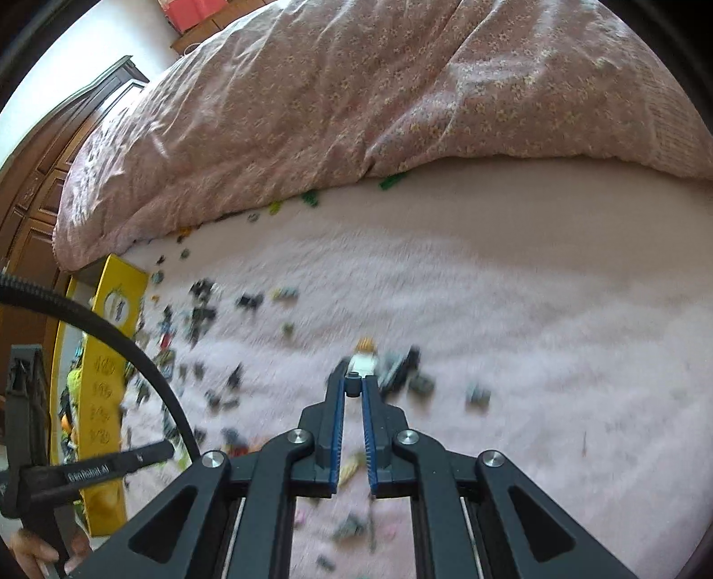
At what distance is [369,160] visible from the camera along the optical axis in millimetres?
238

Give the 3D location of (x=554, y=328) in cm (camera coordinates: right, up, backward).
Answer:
(14.6, -2.7, -16.4)

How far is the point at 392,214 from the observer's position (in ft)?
0.799

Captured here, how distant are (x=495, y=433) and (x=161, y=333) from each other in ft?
1.312

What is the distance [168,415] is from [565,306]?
419mm

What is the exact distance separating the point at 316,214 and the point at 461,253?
150 mm

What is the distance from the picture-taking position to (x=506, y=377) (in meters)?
0.165

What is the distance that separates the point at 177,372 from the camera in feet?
0.885

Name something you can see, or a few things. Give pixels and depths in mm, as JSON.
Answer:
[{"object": "minifigure", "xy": [365, 358], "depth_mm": 203}]

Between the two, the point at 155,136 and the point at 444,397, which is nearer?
the point at 444,397

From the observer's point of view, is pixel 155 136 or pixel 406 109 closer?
pixel 406 109

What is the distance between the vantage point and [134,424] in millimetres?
266

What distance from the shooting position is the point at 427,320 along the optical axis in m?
0.200

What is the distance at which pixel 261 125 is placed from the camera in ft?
0.881

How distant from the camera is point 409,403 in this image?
181 mm

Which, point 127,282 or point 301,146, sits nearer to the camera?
point 301,146

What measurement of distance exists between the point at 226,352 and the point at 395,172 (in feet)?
0.801

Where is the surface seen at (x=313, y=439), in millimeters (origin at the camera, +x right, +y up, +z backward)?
(-12, -42, -68)
